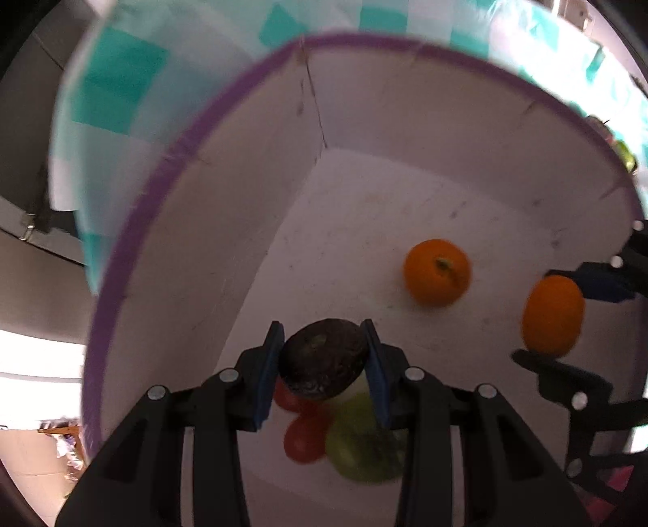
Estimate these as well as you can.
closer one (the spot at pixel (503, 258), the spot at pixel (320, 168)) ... The spot at pixel (503, 258)
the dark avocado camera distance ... 9.5 centimeters
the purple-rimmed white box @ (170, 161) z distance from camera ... 9.1 centimeters
